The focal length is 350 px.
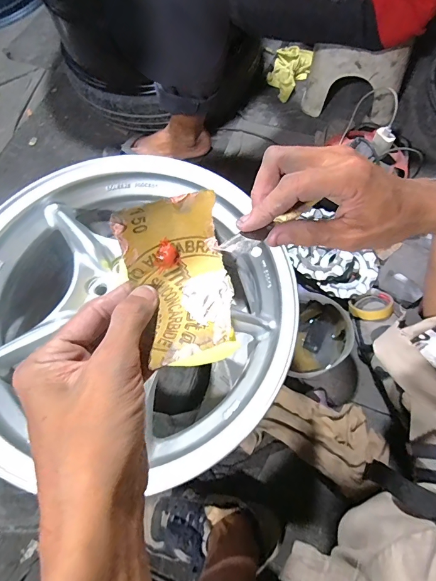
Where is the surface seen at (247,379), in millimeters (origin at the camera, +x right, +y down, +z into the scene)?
(39, 107, 459)

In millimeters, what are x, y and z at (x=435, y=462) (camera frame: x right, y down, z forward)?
(239, 185, 396)

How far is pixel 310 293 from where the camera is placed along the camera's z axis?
0.689 m

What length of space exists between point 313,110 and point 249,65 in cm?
20.4

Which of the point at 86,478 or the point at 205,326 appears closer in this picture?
the point at 86,478

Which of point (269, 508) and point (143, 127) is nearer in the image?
point (269, 508)

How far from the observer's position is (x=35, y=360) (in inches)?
8.40

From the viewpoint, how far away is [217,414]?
444 mm

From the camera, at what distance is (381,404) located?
0.686 meters

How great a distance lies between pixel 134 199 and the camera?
0.532 m

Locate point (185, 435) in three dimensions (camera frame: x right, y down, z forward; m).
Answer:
(-0.034, 0.160, 0.433)

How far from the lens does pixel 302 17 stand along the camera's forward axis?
541 mm

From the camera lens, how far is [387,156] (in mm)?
731

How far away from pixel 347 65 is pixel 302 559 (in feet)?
2.897

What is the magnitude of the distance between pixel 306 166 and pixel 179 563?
662mm

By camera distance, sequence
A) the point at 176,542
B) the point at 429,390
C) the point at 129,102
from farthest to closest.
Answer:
the point at 129,102
the point at 176,542
the point at 429,390

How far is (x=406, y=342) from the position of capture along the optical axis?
484 mm

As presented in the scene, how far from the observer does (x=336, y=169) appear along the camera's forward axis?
236 mm

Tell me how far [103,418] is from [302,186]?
18.0 centimetres

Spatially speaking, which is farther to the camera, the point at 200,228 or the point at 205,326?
the point at 200,228

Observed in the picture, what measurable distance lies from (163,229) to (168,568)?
0.656 meters

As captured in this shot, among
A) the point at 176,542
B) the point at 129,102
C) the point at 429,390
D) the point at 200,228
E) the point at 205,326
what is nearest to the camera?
the point at 205,326

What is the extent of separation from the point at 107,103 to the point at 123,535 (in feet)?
2.969
